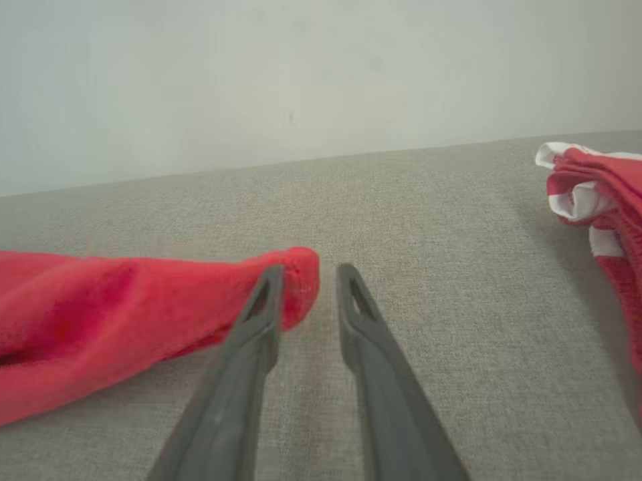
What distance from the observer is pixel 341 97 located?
40.6 cm

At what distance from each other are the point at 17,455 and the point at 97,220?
0.577ft

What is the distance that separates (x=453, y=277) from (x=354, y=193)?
0.10 m

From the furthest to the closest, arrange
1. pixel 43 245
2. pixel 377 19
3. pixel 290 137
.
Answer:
pixel 290 137, pixel 377 19, pixel 43 245

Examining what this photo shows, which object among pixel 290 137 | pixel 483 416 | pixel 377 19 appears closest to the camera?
pixel 483 416

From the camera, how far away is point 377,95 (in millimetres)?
396

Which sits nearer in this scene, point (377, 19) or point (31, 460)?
point (31, 460)

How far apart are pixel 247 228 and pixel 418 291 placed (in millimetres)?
123

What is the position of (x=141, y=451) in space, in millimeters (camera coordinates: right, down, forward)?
(-73, 87, 133)

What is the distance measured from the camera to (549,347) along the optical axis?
5.45 inches

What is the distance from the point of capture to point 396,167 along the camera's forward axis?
0.27 meters

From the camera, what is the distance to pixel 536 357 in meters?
0.14

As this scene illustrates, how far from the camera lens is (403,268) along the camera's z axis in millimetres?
182

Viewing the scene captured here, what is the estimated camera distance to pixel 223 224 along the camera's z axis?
240mm

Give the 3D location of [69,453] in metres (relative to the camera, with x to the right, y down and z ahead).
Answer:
(-0.107, 0.091, 0.136)

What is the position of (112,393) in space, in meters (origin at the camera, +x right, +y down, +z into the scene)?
(-0.097, 0.072, 0.152)

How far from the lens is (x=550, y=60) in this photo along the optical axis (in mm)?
335

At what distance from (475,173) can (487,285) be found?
115 mm

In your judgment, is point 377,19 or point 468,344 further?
point 377,19

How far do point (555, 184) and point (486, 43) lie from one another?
0.865 feet

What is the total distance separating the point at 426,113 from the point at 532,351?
1.087 feet

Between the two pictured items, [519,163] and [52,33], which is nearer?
[519,163]

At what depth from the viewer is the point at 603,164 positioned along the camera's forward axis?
0.426ft
